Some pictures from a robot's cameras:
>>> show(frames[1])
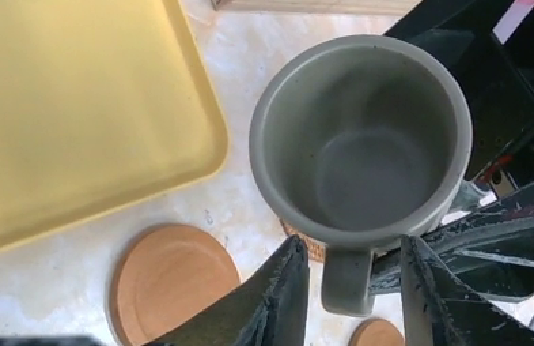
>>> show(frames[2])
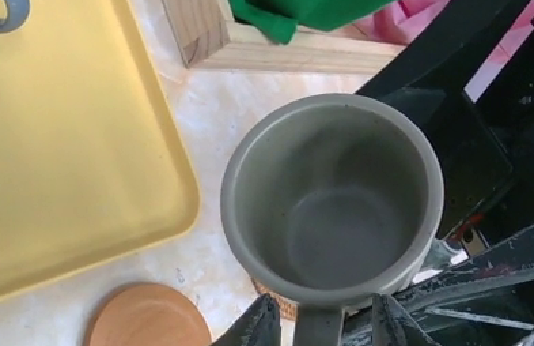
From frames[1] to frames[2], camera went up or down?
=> up
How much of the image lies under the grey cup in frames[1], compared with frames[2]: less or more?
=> more
